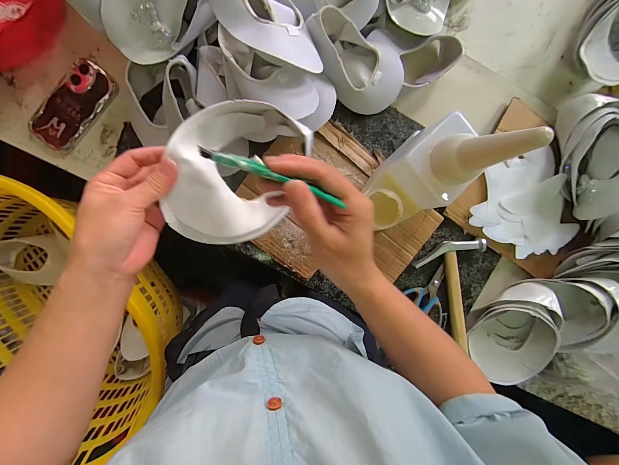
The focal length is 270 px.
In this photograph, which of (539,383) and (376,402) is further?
(539,383)

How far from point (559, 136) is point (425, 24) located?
0.333 metres

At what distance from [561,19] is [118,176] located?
0.835m

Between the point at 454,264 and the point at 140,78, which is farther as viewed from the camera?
the point at 454,264

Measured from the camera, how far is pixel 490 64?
1.765ft

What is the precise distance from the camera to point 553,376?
52.8 cm

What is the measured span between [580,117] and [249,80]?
0.575m

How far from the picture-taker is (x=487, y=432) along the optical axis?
224mm

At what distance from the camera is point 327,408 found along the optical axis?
0.722 feet

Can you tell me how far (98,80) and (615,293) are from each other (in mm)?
989

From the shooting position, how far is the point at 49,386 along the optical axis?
0.222 m

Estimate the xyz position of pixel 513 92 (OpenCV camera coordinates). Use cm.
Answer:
(40.5, -27.6, 53.2)

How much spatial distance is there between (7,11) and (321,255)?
22.93 inches

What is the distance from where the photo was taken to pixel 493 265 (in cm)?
54.2

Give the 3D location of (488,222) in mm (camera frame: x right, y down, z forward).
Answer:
(346, -20, 517)

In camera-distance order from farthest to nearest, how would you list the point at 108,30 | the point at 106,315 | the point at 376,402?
1. the point at 108,30
2. the point at 106,315
3. the point at 376,402

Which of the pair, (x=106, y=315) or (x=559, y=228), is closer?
(x=106, y=315)

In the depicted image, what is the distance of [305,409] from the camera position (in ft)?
0.722

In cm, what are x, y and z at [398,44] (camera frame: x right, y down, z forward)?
(16.3, -34.3, 49.1)

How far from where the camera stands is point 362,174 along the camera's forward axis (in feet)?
1.664

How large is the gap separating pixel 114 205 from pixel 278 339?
19.7cm

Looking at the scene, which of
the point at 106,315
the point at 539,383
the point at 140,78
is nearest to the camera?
the point at 106,315

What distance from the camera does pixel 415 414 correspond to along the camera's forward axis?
0.234 metres
